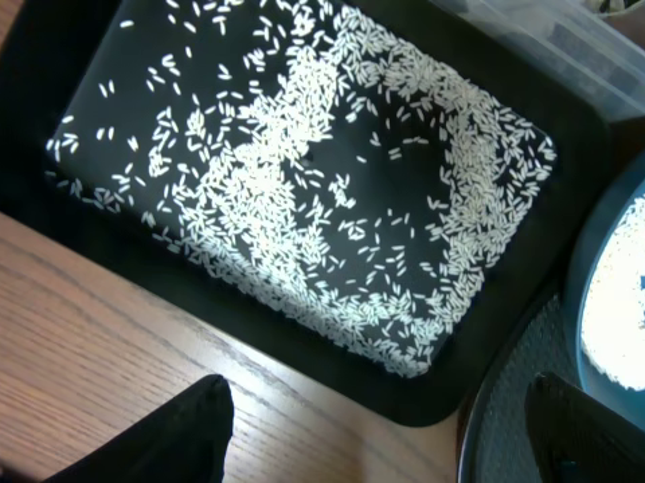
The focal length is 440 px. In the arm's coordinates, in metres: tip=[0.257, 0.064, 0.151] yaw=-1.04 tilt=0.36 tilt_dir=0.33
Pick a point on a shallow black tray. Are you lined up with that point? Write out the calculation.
Shallow black tray: at (59, 27)
Where the gripper would land: (360, 271)
Error right in the picture ≈ -0.148 m
Error up in the picture ≈ 0.125 m
Picture right, in the arm's axes = (cos(yaw), sin(yaw)) = (cos(-1.04), sin(-1.04)) = (0.506, -0.862)
Picture up, in the arm's axes = (-sin(yaw), cos(yaw)) = (0.862, 0.506)
Move = error right × picture right + error up × picture up = -0.148 × (0.506, -0.862) + 0.125 × (0.862, 0.506) = (0.033, 0.191) m
New position = tip + move = (0.257, 0.064) + (0.033, 0.191) = (0.290, 0.255) m
Length of the move = √(0.033² + 0.191²) = 0.194 m
Lined up (within 0.02 m)? 0.194 ≥ 0.02, so no
